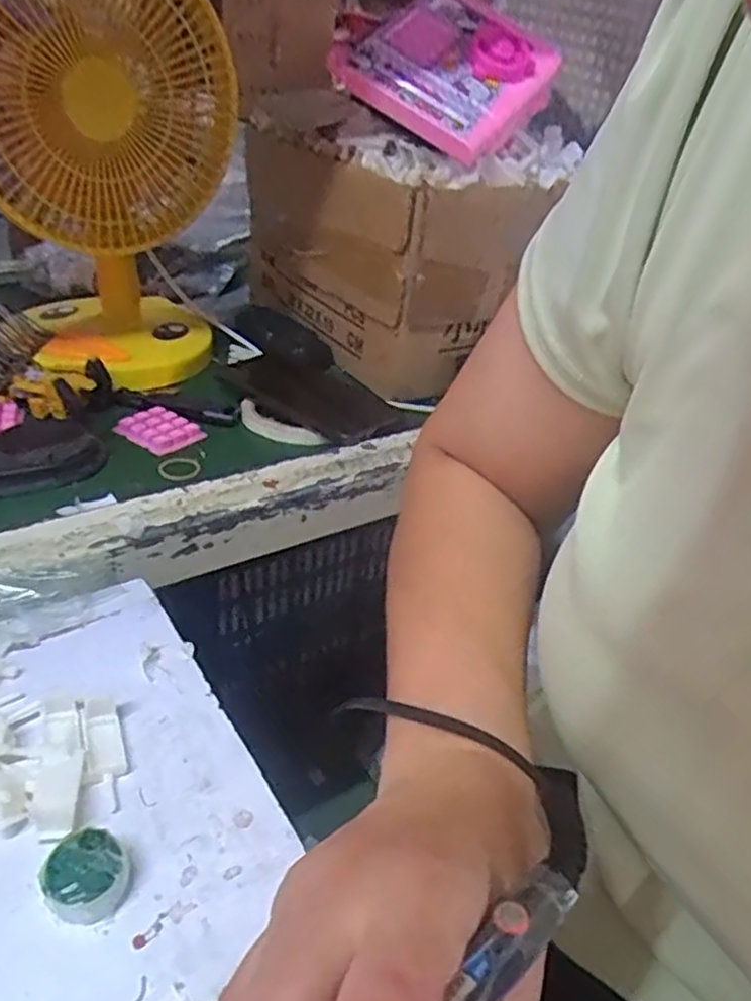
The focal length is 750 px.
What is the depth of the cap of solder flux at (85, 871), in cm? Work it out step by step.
Edge pixels: (85, 827), (85, 926)
Real size ≈ 4.0 cm
Apparent size = 926 - 827 = 99 px
Distance = focal length * real size / apparent size = 750 * 4.0 / 99 = 30.3 cm
